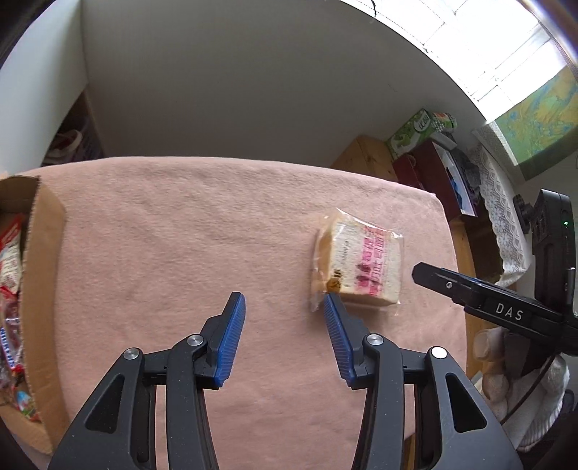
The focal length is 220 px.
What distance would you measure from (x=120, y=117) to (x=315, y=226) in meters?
0.709

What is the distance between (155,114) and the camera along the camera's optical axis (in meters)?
0.522

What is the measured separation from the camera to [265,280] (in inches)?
8.09

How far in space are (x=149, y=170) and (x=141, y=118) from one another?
54.7 cm

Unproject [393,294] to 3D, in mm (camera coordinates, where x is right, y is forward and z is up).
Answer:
(121, 222, -59)

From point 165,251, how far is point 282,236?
0.116 meters

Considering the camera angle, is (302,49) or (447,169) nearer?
(302,49)

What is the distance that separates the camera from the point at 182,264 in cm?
18.2

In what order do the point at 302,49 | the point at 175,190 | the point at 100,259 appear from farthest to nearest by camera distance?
the point at 302,49 → the point at 175,190 → the point at 100,259

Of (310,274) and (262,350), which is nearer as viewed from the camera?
(262,350)

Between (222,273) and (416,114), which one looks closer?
(222,273)

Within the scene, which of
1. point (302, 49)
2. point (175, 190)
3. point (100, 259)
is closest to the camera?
point (100, 259)

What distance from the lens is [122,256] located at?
0.162 metres

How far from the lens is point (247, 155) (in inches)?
31.95

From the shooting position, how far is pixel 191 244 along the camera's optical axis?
0.191m

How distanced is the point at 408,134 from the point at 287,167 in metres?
0.720

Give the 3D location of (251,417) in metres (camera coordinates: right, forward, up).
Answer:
(-0.031, 0.154, -0.161)

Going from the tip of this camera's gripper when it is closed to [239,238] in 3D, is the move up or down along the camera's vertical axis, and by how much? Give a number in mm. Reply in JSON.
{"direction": "up", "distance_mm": 37}

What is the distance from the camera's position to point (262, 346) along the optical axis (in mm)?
184

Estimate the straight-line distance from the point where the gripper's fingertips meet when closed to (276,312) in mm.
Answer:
77

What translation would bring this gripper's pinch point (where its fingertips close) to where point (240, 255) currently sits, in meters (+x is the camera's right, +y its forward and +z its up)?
(-0.041, 0.074, 0.021)

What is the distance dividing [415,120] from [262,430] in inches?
37.52

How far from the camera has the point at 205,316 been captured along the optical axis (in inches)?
6.90

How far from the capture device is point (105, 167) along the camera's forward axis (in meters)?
0.174

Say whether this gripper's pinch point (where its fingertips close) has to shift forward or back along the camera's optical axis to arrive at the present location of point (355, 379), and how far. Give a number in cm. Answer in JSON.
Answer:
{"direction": "back", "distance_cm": 6.8}

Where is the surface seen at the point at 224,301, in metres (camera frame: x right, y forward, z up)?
(-0.054, 0.186, -0.053)

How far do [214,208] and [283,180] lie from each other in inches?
3.35
